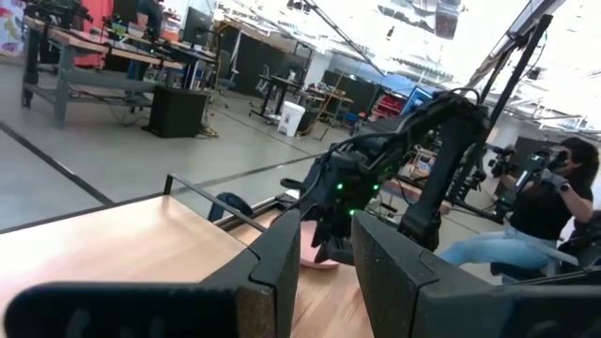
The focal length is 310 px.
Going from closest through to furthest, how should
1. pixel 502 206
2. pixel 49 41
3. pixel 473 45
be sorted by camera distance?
1. pixel 502 206
2. pixel 49 41
3. pixel 473 45

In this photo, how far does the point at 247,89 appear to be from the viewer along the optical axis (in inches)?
224.34

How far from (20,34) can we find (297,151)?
3.81 m

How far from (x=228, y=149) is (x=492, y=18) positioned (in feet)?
12.81

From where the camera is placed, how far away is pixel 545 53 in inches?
152.98

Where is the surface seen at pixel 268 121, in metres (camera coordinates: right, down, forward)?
(-0.694, -1.016, 6.155)

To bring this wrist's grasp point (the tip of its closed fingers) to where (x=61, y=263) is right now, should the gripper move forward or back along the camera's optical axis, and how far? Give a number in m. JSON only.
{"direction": "forward", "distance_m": 0.145}

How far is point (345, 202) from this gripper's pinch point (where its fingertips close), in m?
0.39

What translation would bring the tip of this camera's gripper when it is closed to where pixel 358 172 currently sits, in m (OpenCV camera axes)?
(0.075, -0.018, 0.356)

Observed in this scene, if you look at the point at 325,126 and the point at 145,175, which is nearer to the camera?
the point at 145,175

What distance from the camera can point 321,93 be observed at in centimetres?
556.6

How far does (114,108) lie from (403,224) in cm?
425.5

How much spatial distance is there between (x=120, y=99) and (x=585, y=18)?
5423 mm

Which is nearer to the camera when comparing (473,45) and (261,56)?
(473,45)

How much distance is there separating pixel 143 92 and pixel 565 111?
5.50 m

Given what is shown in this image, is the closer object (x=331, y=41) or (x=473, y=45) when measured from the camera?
(x=473, y=45)

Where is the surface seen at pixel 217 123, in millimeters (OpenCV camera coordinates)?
(-1385, -789, 4952)

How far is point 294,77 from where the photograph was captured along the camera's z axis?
221.80 inches

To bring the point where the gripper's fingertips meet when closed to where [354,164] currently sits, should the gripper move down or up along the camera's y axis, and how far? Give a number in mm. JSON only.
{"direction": "up", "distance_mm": 30}

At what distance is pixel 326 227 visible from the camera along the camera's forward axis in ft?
1.69

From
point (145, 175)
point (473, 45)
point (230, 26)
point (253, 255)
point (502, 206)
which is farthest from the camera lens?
point (230, 26)

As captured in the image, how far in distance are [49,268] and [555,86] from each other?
5.36 meters

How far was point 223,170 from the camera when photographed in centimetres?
320.9

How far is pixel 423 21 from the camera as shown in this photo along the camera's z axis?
4689mm

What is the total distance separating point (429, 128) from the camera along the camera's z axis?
52.2 centimetres

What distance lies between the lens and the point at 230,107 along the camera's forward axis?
18.731 feet

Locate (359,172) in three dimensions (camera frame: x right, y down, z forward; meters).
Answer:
(0.087, 0.001, 0.466)
